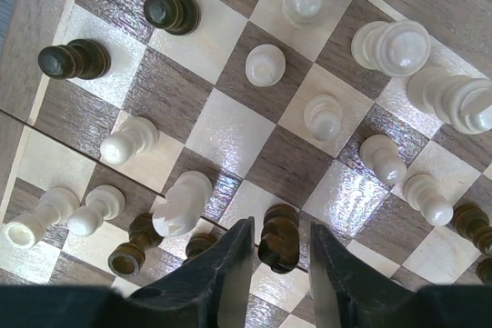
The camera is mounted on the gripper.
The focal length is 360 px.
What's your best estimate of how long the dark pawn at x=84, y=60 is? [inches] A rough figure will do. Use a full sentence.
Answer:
At full length, the dark pawn at x=84, y=60 measures close to 1 in.
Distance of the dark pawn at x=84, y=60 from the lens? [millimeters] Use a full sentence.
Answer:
The depth of the dark pawn at x=84, y=60 is 129 mm.
